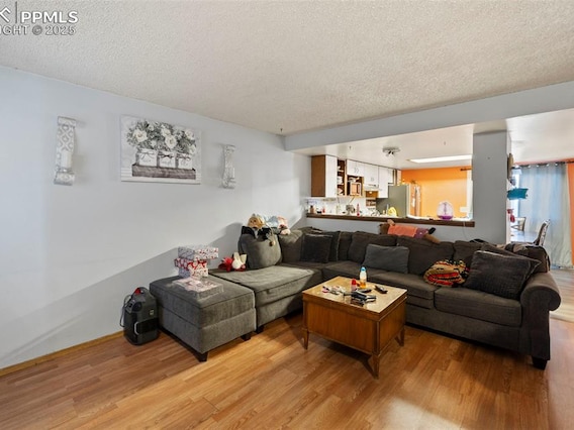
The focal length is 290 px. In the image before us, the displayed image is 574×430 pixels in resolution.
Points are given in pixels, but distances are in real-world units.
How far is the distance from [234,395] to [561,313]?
3.96 meters

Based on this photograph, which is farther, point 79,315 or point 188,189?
point 188,189

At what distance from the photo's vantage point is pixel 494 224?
11.4 feet

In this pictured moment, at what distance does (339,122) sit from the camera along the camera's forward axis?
12.9ft

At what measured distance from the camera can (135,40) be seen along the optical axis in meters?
1.82

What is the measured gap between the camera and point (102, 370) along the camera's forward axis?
224 cm

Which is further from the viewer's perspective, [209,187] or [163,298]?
[209,187]

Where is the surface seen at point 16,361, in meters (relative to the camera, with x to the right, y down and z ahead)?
(-2.20, 1.20, 2.23)

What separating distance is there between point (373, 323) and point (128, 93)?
3.06 metres

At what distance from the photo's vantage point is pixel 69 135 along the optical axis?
2427 mm

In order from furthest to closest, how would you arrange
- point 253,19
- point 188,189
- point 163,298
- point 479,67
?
point 188,189
point 163,298
point 479,67
point 253,19

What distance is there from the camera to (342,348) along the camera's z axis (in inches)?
105

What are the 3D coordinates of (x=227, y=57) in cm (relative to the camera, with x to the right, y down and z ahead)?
(-43, -115, 206)

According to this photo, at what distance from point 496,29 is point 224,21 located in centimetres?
166

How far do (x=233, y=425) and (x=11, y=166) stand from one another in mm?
2553

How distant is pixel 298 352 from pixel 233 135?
9.18 ft

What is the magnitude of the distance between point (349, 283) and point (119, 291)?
7.74ft

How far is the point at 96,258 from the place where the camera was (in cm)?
265

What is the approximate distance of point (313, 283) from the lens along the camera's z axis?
11.9 ft

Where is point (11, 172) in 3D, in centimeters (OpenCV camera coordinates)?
(-220, -34, 218)

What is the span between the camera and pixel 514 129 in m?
3.40

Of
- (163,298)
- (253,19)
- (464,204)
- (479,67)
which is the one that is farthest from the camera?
(464,204)

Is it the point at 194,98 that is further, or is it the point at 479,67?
the point at 194,98
